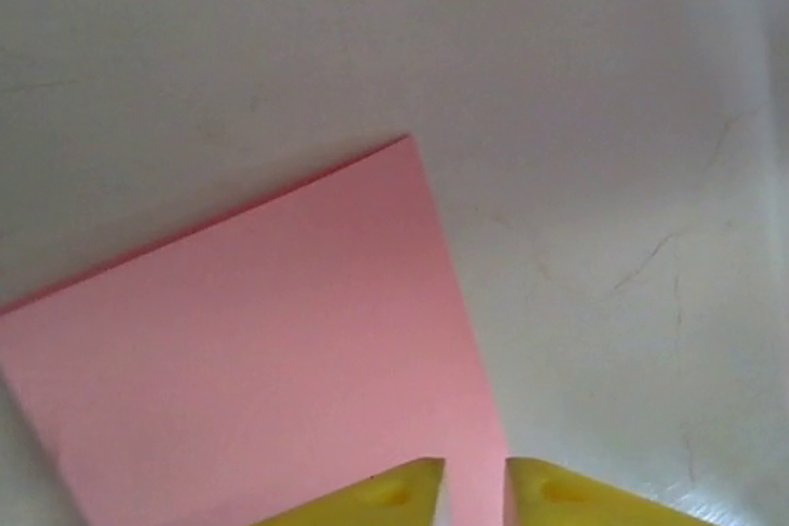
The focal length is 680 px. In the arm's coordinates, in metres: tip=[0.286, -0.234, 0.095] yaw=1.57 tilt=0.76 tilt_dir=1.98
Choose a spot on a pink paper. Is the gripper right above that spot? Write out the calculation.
Pink paper: at (281, 353)
Where the gripper would land: (248, 354)
Gap right in the image ≈ 0.008 m
Gap up in the image ≈ -0.002 m
Image right, in the arm's axes = (cos(yaw), sin(yaw)) = (cos(1.57), sin(1.57)) = (0.001, 1.000)
Image up, in the arm's axes = (-sin(yaw), cos(yaw)) = (-1.000, 0.001)
Move = gap right · image right + gap up · image up = 0.008 · (0.001, 1.000) + (-0.002) · (-1.000, 0.001) = (0.002, 0.008) m
Target = tip + move = (0.286, -0.234) + (0.002, 0.008) = (0.288, -0.226) m
Distance to move = √(0.002² + 0.008²) = 0.008 m
Lined up (within 0.02 m)? 0.008 < 0.02, so yes
